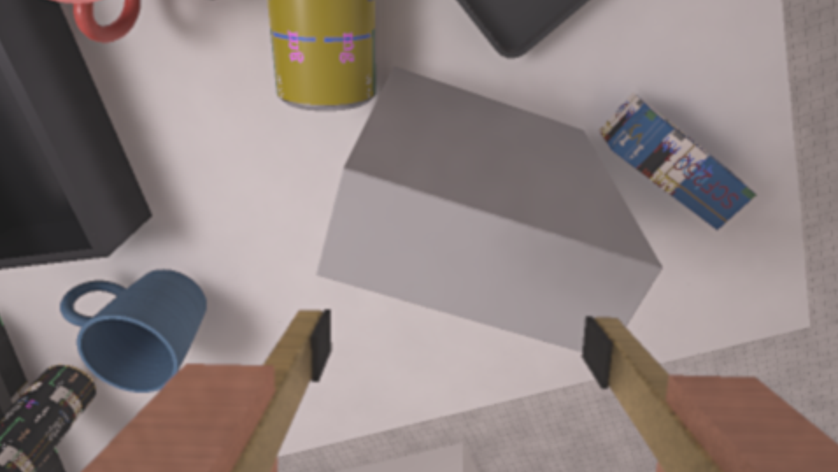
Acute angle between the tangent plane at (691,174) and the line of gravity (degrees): 90
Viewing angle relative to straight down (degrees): 29
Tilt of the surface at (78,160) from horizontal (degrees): 90
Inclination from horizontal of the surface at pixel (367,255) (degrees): 0
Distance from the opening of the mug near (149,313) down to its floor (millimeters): 72
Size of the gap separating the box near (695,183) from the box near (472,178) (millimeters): 11
